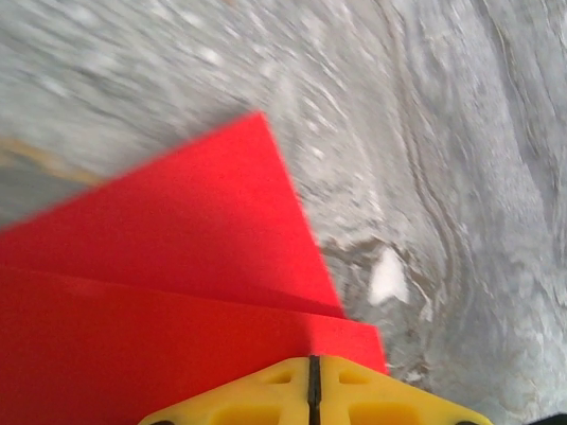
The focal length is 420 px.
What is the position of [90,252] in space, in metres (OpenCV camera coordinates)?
(-0.031, 0.006, 0.067)

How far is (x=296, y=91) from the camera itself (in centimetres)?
10.4

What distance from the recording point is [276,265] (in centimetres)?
9.2

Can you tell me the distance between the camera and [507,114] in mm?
203

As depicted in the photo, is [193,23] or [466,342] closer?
[193,23]

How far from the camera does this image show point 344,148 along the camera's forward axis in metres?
0.116

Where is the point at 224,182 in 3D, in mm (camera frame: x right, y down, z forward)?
(-12, -6, 85)

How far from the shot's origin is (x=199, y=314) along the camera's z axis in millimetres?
75

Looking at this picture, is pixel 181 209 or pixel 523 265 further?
pixel 523 265

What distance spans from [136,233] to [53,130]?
0.020 m

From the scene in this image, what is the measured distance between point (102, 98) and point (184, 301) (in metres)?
0.037

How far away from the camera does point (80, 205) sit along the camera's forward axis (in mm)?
68

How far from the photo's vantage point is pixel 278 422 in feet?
0.210

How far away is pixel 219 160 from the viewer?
0.085 metres

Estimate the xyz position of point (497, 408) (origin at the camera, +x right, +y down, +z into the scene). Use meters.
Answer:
(0.100, 0.092, 0.185)

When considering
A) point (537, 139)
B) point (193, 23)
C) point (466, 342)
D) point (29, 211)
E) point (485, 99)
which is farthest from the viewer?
point (537, 139)

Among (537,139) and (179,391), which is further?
(537,139)

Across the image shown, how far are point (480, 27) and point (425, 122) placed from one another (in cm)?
7.4

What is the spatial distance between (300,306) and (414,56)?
0.099 metres

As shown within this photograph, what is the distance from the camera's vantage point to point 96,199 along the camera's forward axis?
0.230 feet

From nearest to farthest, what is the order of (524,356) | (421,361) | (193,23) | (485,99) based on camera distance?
(193,23) → (421,361) → (485,99) → (524,356)

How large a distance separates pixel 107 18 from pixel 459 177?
137 mm

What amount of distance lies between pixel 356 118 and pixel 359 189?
2.0 centimetres
